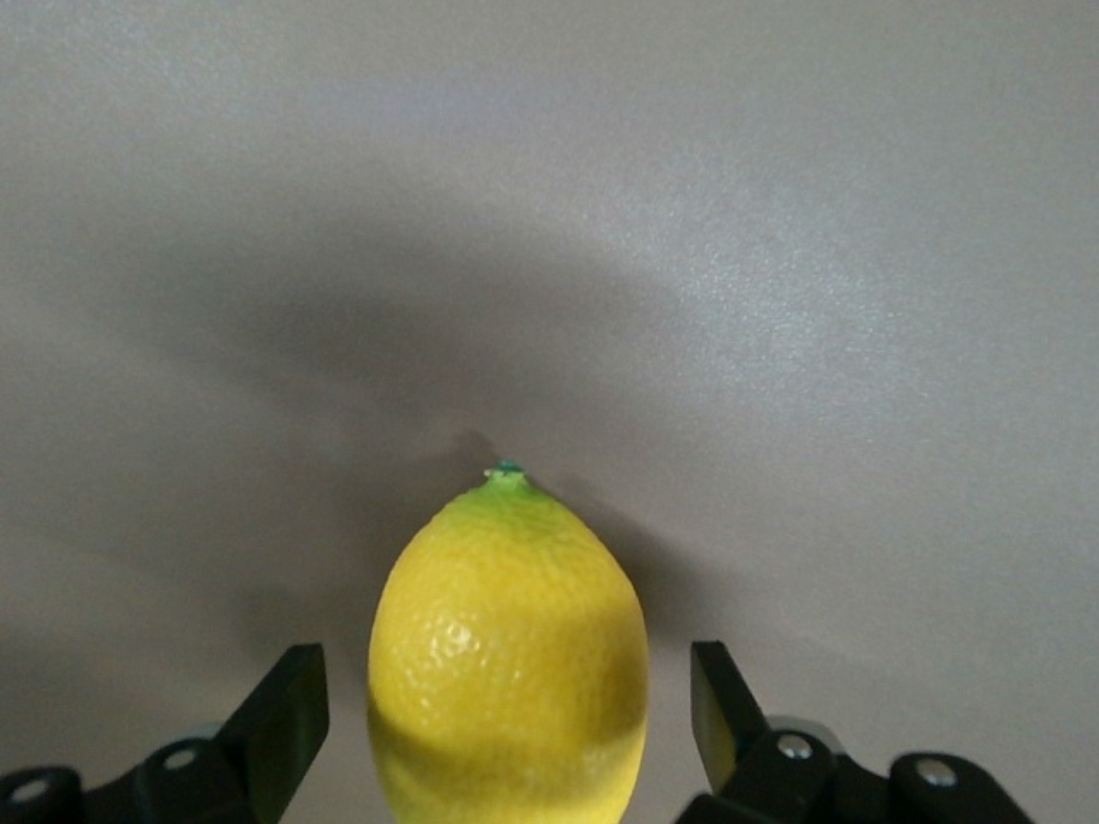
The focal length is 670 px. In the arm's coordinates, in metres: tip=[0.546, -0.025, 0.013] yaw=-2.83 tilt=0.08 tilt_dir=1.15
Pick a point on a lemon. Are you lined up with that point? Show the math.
Lemon: pixel (510, 661)
Where the gripper would land: (510, 656)
Offset right in the picture ≈ 0.005 m
Offset up in the picture ≈ 0.022 m
Picture right, in the arm's axes = (cos(yaw), sin(yaw)) = (cos(-2.83), sin(-2.83)) = (-0.952, -0.307)
Picture up, in the arm's axes = (-sin(yaw), cos(yaw)) = (0.307, -0.952)
Move = offset right × picture right + offset up × picture up = 0.005 × (-0.952, -0.307) + 0.022 × (0.307, -0.952) = (0.002, -0.022) m
Target = tip + move = (0.546, -0.025) + (0.002, -0.022) = (0.548, -0.047) m
Distance to move = √(0.002² + (-0.022)²) = 0.022 m
Lined up (within 0.02 m)? 0.022 ≥ 0.02, so no
